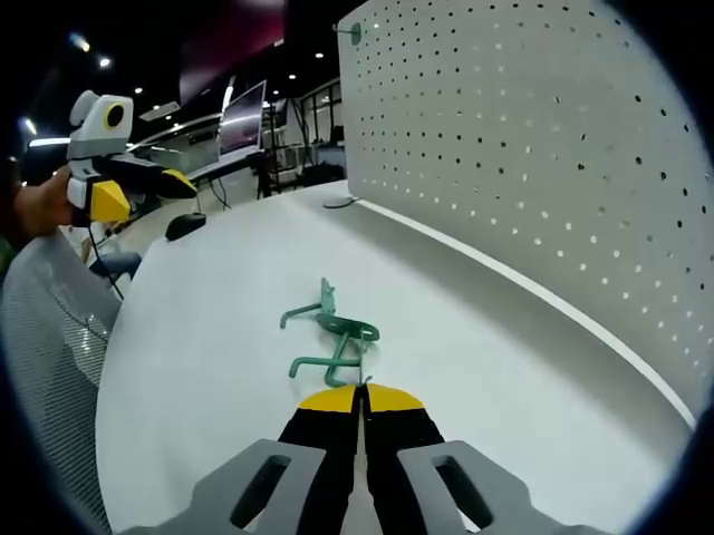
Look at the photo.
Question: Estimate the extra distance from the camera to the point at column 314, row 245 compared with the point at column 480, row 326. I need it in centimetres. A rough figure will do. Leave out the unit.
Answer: 12

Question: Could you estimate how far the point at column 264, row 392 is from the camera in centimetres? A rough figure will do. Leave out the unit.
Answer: 12

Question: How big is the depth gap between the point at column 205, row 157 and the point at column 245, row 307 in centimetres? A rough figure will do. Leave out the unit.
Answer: 431

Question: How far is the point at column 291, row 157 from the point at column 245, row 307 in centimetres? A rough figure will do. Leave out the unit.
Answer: 546

